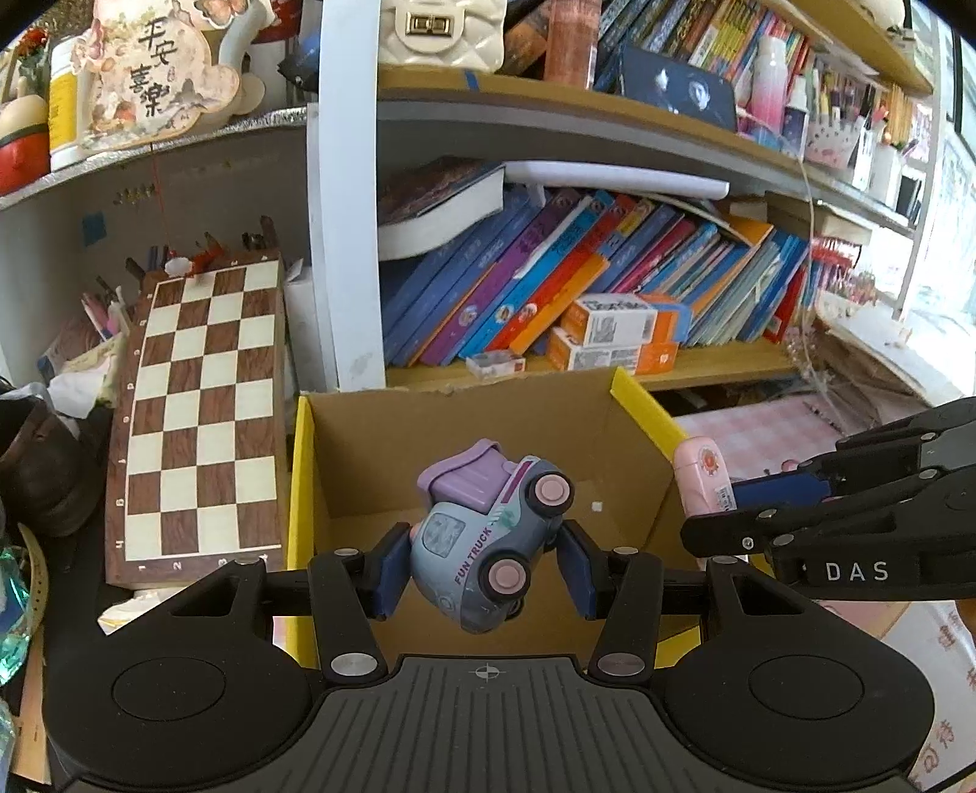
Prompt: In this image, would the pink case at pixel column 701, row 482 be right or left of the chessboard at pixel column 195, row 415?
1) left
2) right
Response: 2

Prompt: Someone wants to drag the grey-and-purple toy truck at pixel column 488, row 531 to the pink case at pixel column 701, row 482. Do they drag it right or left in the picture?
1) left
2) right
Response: 2

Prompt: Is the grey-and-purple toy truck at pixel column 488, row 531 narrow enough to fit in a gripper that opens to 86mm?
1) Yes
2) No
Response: 1

